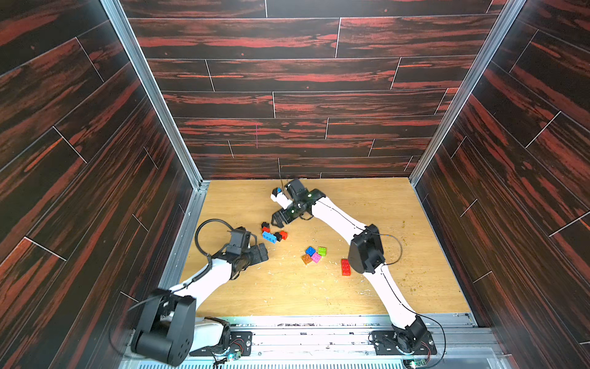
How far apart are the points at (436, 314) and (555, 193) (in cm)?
51.6
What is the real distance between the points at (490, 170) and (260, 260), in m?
0.852
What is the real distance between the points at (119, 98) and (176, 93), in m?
0.209
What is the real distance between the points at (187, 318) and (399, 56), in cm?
98.0
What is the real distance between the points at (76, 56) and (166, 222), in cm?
60.3
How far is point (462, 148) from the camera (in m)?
0.894
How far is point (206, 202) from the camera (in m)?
1.163
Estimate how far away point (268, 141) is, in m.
1.045
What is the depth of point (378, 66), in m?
0.795
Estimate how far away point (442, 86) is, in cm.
86.4
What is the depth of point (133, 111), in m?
0.779
